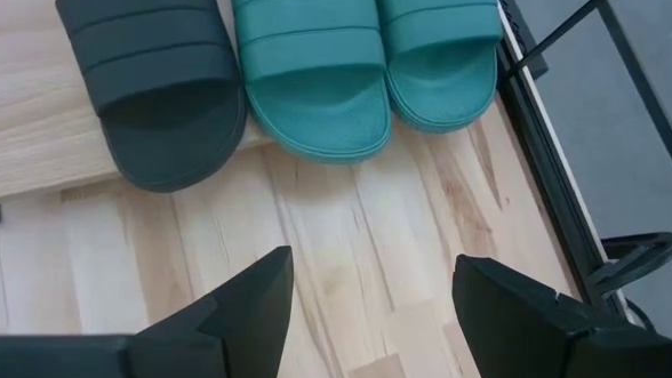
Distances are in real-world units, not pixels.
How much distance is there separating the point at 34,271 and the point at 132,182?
118 millimetres

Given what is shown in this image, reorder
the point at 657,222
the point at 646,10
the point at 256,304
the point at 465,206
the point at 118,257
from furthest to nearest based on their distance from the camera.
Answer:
the point at 646,10 → the point at 657,222 → the point at 465,206 → the point at 118,257 → the point at 256,304

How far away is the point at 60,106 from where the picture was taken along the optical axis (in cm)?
25.6

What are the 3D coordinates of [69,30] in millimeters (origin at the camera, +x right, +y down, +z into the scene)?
(-157, -93, 218)

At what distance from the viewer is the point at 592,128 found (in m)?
1.445

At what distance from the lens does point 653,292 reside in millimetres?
1305

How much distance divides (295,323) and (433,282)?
0.122m

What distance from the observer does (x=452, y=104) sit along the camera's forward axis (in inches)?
10.99

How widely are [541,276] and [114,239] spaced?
0.364 m

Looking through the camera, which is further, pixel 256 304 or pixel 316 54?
pixel 316 54

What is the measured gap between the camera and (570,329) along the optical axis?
60mm

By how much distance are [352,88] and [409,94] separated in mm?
43

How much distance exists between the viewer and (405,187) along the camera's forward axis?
0.334 meters

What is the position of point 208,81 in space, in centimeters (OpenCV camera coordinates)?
(-8.1, -6.8, 23.8)

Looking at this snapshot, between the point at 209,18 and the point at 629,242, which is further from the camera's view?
the point at 629,242

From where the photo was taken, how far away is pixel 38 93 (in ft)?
0.839

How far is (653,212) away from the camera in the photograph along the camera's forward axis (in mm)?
1393

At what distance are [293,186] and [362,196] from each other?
6.1cm

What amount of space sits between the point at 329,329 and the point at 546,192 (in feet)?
0.782

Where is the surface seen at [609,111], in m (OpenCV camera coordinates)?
(1.099, -0.312, 1.481)

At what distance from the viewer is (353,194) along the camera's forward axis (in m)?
0.324

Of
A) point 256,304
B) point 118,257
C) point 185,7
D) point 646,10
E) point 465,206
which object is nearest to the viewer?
point 256,304

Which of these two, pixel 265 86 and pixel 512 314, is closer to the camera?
pixel 512 314
